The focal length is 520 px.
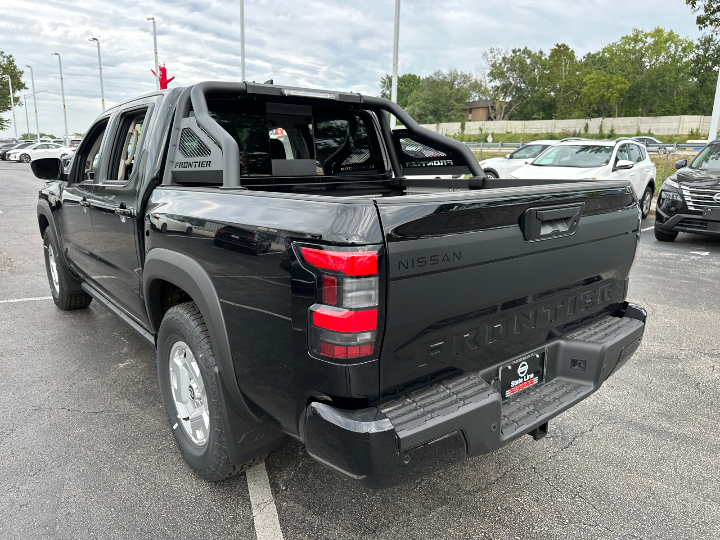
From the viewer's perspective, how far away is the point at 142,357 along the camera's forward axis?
4.23 metres

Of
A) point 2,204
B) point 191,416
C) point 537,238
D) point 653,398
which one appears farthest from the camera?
point 2,204

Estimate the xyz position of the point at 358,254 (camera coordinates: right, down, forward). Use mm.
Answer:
(-5, -48, 1668)

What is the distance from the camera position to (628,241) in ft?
9.14

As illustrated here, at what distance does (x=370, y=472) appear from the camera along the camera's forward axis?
68.9 inches

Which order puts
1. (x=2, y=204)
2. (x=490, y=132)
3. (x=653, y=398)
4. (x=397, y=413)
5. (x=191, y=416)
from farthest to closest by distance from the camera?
(x=490, y=132) → (x=2, y=204) → (x=653, y=398) → (x=191, y=416) → (x=397, y=413)

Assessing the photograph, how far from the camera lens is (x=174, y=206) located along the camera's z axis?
2.60 metres

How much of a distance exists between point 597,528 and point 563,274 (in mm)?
1144

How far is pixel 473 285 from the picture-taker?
196 cm

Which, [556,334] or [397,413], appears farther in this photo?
[556,334]

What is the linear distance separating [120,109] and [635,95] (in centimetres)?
8918

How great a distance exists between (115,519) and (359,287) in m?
1.69

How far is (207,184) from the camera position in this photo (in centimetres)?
326

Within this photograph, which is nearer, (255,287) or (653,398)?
(255,287)

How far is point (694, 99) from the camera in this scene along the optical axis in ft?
230

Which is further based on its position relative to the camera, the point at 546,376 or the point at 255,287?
the point at 546,376

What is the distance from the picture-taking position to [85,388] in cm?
369

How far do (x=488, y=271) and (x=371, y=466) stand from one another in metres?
0.83

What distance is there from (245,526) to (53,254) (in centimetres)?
392

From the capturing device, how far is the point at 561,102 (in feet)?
250

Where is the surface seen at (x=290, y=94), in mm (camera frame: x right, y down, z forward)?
(-431, -1083, 3232)

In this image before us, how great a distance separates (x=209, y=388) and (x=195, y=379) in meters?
0.28

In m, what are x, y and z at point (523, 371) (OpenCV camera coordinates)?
(0.74, 0.46, 2.37)
